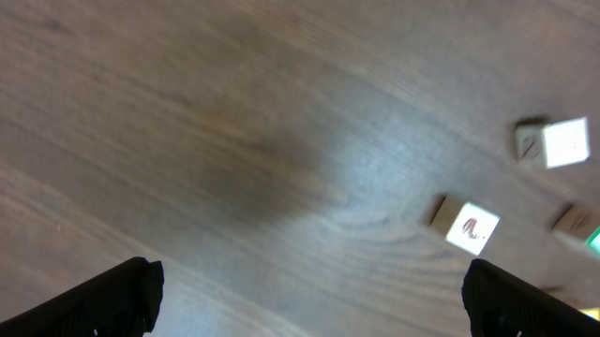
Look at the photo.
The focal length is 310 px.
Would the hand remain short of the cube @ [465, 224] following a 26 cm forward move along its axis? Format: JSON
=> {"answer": false}
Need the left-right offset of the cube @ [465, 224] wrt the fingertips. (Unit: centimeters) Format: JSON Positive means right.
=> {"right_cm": 12.3}
